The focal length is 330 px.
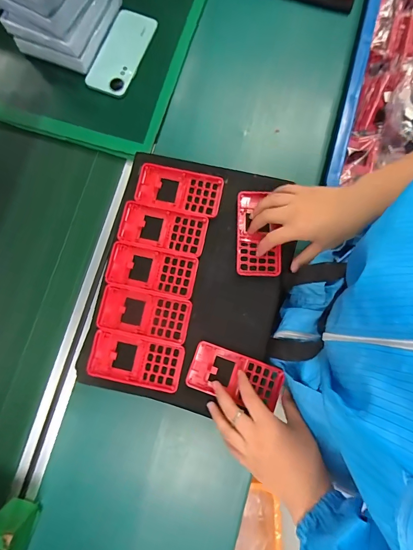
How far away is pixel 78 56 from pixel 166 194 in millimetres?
286

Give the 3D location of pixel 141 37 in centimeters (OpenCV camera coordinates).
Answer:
(-11.5, -42.3, 56.7)

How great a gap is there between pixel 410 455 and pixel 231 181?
399mm

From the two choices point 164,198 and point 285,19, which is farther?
point 285,19

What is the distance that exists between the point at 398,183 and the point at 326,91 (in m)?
0.587

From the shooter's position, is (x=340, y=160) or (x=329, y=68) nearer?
(x=340, y=160)

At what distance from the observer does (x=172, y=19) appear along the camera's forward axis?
24.37 inches

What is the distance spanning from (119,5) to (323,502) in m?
0.788

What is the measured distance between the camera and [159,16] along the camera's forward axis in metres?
0.608

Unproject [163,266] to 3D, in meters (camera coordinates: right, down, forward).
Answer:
(-0.061, -0.013, 0.467)

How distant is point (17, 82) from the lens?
22.54 inches

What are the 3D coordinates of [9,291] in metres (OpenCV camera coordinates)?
(-0.397, 0.032, 0.651)

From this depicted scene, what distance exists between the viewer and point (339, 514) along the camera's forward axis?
1.034ft

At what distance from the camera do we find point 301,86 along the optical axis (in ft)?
2.639

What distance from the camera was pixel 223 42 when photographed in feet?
2.289

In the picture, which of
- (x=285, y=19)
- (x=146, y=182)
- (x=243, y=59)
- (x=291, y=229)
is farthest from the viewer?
(x=243, y=59)

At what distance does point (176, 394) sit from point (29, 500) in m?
0.277

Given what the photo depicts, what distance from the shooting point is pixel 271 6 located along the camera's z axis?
0.618 m

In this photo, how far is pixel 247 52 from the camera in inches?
28.28

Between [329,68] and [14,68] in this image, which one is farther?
[329,68]

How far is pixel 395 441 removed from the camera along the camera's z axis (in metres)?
0.191

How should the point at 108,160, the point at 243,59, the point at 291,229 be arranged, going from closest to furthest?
the point at 291,229 → the point at 108,160 → the point at 243,59

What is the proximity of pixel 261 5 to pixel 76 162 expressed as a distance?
47.2 cm
